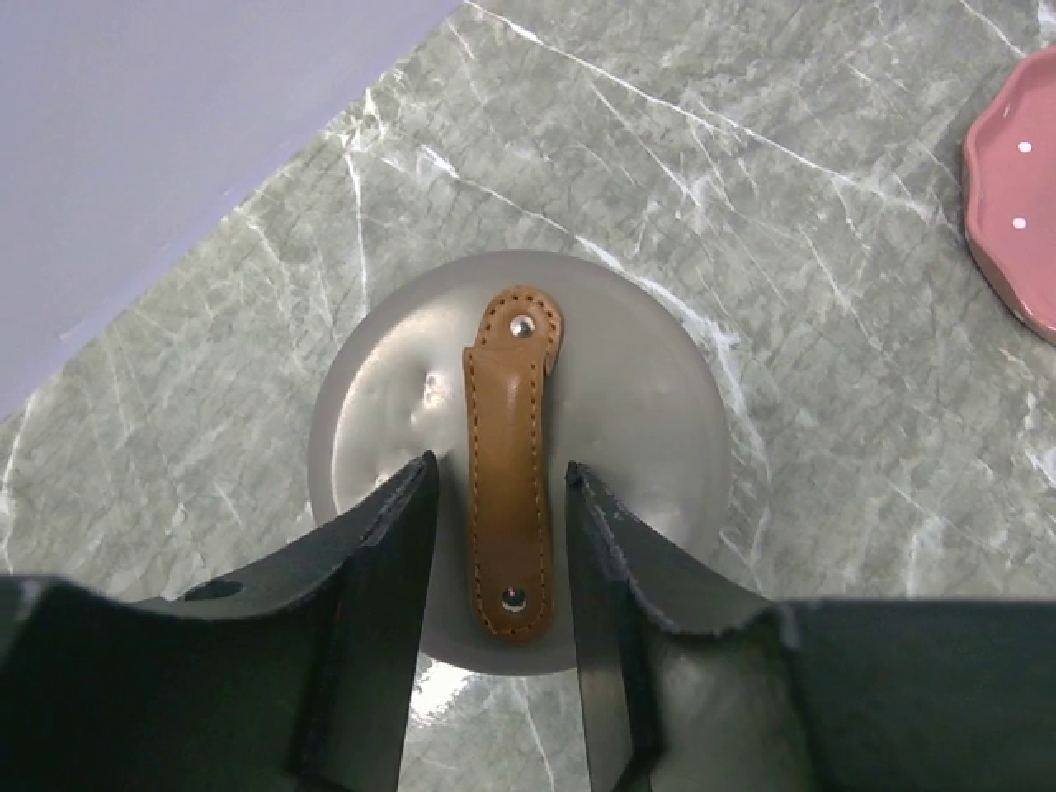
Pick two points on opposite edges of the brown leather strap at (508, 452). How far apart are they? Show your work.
True span: about 8.2 cm
Opposite edges: (502, 639), (515, 287)
Apparent span = sqrt((515 - 502)^2 + (639 - 287)^2) = 352 px
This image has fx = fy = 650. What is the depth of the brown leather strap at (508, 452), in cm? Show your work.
Distance from the camera = focal length * true span / apparent span = 650 * 8.2 / 352 = 15.1 cm
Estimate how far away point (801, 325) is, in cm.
33.1
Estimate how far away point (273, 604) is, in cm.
6.9
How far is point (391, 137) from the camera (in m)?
0.385
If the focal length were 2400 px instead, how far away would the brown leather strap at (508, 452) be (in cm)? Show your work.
Distance from the camera = focal length * true span / apparent span = 2400 * 8.2 / 352 = 55.9 cm
